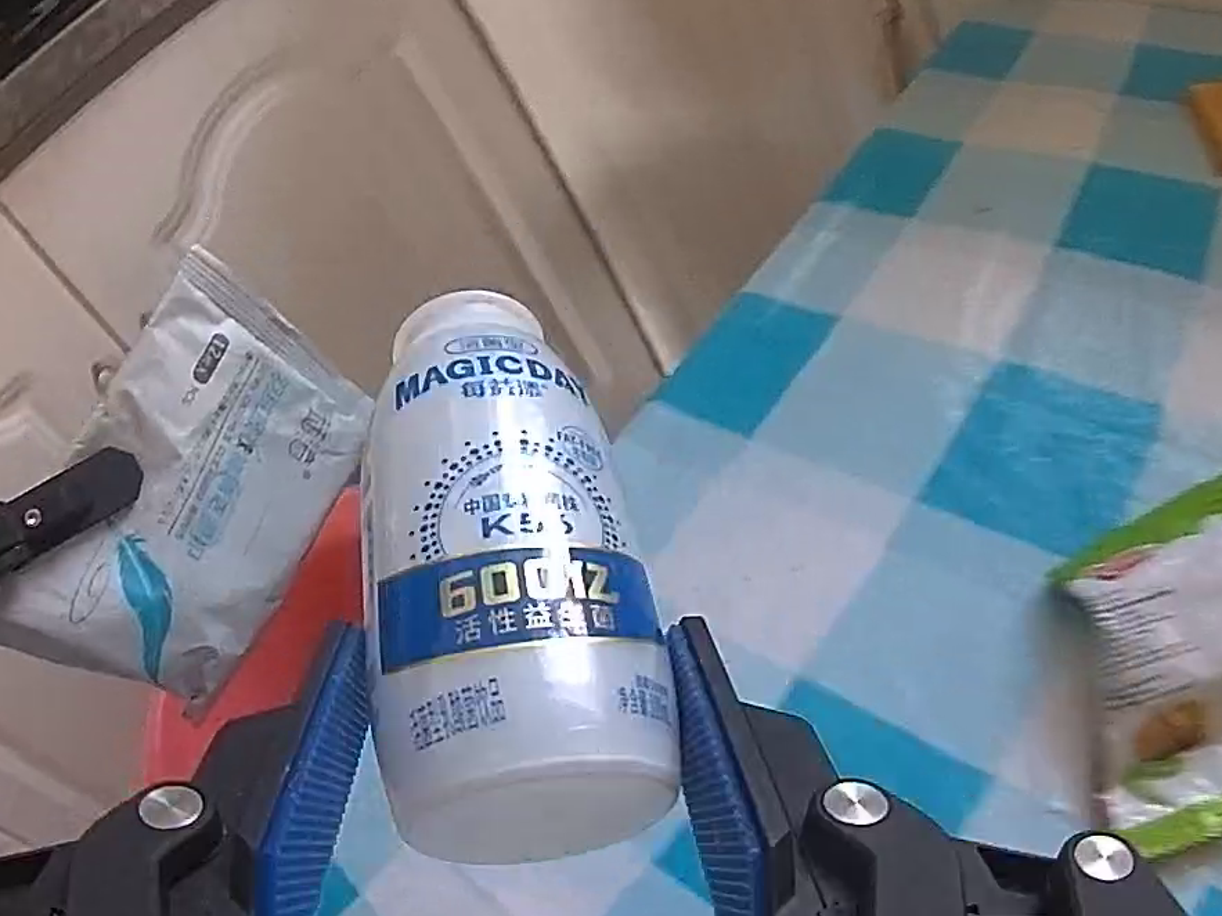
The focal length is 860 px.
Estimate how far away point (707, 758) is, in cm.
8.8
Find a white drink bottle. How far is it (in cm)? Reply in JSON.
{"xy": [512, 579], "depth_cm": 10.2}
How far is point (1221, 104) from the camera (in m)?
0.231
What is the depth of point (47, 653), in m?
0.229
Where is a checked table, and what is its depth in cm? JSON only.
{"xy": [1004, 482], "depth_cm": 19.8}
